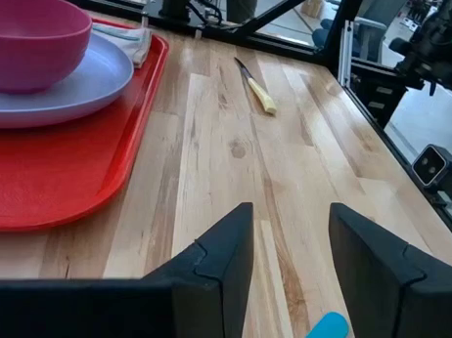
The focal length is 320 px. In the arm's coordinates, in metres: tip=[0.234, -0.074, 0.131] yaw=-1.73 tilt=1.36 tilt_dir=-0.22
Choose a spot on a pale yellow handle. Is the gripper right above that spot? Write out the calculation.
Pale yellow handle: pixel (268, 104)
Going straight down, the gripper lands: below the image
Offset right in the image ~ 0.018 m
Offset up in the image ~ 0.379 m
Image right, in the arm's axes = (cos(yaw), sin(yaw)) = (cos(-1.73), sin(-1.73)) = (-0.159, -0.987)
Image up, in the arm's axes = (-sin(yaw), cos(yaw)) = (0.987, -0.159)
Move = offset right * image right + offset up * image up = 0.018 * (-0.159, -0.987) + 0.379 * (0.987, -0.159) = (0.371, -0.078) m
New position = tip + move = (0.234, -0.074) + (0.371, -0.078) = (0.605, -0.152) m
Length of the move = sqrt(0.371**2 + (-0.078)**2) = 0.379 m
Lined up (within 0.02 m)? 0.379 >= 0.02, so no
